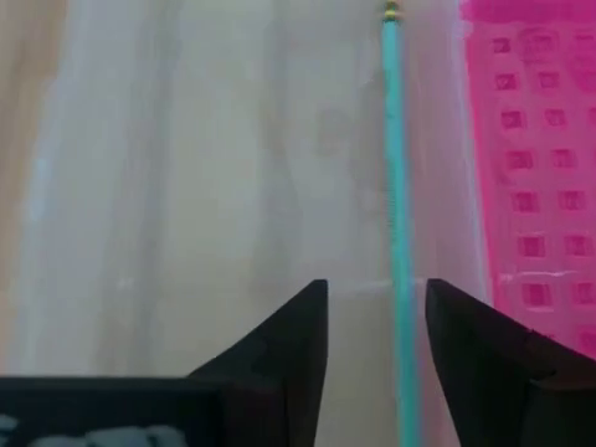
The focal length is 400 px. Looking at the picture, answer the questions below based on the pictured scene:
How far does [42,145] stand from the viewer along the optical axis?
176 mm

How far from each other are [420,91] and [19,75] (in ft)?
0.565

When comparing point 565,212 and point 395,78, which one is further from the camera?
point 395,78

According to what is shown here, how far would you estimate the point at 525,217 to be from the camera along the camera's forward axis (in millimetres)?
139

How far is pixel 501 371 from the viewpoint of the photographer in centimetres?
6.3

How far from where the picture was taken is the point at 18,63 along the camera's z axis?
188 mm

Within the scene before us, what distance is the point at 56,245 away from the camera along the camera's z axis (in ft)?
0.535

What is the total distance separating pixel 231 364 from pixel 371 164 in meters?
0.109

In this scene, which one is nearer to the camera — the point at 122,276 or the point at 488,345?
the point at 488,345

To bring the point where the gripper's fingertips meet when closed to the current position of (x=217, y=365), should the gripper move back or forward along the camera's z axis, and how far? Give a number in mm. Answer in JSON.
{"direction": "back", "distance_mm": 45}

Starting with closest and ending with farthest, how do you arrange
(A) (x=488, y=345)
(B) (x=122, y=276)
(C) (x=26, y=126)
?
(A) (x=488, y=345)
(B) (x=122, y=276)
(C) (x=26, y=126)

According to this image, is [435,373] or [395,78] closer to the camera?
[435,373]

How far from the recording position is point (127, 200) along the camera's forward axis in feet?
0.537

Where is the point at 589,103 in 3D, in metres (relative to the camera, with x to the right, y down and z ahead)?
(0.114, -0.047, 0.146)

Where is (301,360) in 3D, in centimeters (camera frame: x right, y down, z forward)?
(0.1, 2.3, 6.7)

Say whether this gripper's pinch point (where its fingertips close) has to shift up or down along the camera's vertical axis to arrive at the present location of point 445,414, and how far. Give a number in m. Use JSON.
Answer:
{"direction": "down", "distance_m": 0.044}

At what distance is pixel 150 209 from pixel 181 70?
62 mm

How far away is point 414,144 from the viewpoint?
0.153 metres

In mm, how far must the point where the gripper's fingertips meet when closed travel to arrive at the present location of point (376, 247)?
40

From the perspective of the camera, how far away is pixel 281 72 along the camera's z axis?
171 mm

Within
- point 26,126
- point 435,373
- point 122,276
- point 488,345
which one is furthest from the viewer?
point 26,126

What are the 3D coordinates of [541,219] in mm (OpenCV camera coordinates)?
(88, -2, 138)

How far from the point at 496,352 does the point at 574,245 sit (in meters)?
0.096

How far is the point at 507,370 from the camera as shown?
62 millimetres

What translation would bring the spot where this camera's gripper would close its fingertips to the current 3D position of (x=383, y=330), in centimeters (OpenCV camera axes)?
(0.9, 1.8, 3.0)

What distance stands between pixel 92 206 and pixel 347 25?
128 mm

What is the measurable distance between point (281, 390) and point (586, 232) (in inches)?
5.24
